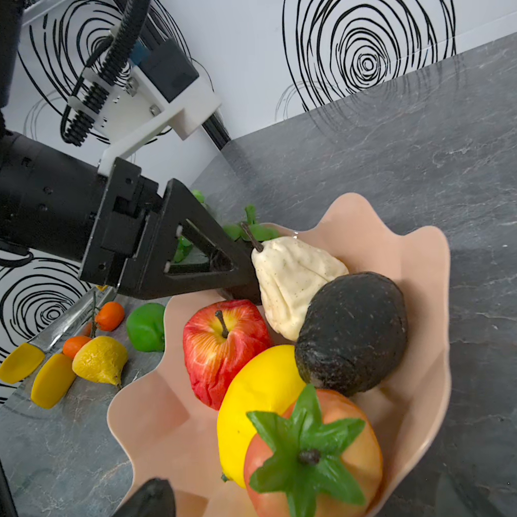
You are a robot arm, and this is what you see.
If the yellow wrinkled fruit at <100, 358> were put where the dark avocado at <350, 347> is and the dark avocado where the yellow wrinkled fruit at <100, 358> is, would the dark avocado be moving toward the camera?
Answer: no
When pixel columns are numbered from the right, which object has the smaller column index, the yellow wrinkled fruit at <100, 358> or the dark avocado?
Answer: the dark avocado
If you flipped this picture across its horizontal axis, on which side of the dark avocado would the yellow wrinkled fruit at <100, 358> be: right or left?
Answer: left
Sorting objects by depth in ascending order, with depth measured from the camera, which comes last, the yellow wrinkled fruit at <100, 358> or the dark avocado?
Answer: the yellow wrinkled fruit
